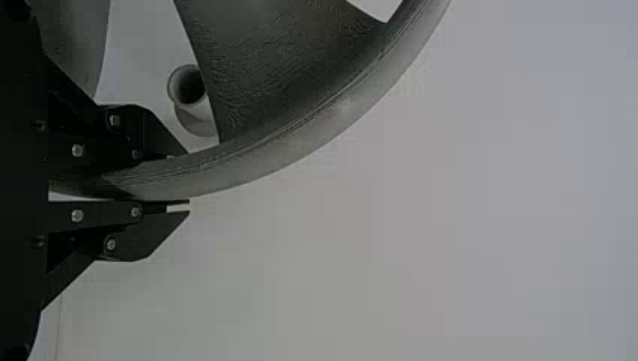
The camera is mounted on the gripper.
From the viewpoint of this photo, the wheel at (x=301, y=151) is 117 mm away.
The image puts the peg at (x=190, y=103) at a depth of 292 mm.
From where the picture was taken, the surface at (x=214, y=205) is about 379 mm away.
